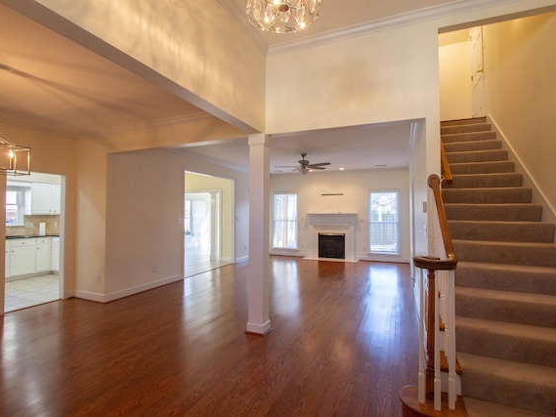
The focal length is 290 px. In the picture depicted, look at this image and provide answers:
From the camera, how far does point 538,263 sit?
2.73 meters

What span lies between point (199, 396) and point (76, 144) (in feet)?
15.1

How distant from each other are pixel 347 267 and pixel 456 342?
5385mm

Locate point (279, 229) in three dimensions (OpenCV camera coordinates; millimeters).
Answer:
(53, 708, 9663)

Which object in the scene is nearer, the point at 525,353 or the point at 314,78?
the point at 525,353

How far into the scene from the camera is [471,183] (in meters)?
3.74

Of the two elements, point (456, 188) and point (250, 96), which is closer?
point (250, 96)

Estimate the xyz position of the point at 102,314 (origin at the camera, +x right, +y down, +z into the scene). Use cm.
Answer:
(-245, 148, 400)

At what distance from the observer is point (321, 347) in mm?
3112

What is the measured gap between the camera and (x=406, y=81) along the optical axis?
2.85 m

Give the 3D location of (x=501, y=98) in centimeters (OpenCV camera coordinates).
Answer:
(313, -154, 421)

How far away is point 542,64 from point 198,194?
10186 millimetres

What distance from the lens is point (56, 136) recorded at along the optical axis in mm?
4597

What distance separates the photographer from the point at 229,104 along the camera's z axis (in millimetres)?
2692

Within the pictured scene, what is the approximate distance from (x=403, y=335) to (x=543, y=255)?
1566 millimetres

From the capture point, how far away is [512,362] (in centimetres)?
209

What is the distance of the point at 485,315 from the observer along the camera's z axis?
7.87 feet

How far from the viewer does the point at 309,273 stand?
6.72m

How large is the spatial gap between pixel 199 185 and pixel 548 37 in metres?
7.70

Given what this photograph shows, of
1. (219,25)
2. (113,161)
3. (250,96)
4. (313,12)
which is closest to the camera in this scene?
(313,12)

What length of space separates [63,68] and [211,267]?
18.4 ft

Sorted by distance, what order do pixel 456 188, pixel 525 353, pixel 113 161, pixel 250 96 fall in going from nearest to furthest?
pixel 525 353
pixel 250 96
pixel 456 188
pixel 113 161

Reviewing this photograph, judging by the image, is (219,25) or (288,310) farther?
(288,310)
